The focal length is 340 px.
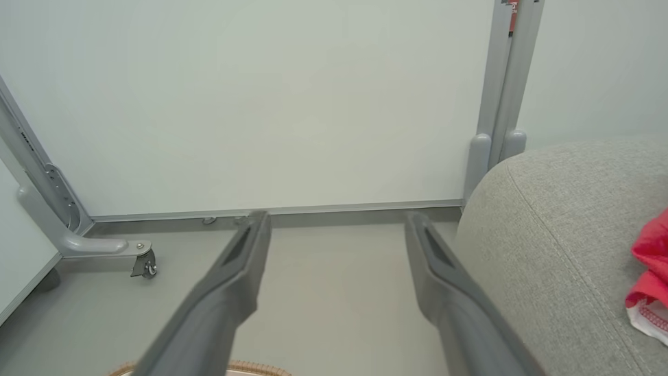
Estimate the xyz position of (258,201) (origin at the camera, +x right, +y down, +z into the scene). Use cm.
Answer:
(-17.4, 3.2, 78.4)

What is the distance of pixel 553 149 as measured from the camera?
1.324 feet

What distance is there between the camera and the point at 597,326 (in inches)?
9.17

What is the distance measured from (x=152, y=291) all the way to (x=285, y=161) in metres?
0.405

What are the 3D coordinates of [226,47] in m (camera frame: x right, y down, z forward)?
(-0.191, -0.251, 0.599)

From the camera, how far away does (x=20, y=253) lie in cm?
63.6

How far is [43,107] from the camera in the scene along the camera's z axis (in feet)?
2.223

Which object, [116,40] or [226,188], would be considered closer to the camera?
[116,40]

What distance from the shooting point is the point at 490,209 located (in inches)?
15.38

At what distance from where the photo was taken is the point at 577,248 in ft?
0.918

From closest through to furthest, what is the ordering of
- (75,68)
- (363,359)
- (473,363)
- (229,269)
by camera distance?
(473,363)
(229,269)
(363,359)
(75,68)

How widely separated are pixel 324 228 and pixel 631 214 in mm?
622

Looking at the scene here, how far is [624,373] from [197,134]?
714mm

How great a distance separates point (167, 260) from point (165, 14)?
21.09 inches

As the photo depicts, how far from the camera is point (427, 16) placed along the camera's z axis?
559 mm

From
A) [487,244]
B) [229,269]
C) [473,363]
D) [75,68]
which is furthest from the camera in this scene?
[75,68]

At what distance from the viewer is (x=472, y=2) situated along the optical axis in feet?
1.792

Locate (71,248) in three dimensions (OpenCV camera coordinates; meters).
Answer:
(-0.578, 0.134, 0.716)

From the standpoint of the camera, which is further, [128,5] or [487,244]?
[128,5]

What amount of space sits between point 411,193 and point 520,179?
0.376 m

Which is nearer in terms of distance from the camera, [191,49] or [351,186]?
[191,49]

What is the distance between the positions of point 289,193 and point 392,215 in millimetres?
267

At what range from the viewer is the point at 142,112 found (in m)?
0.676
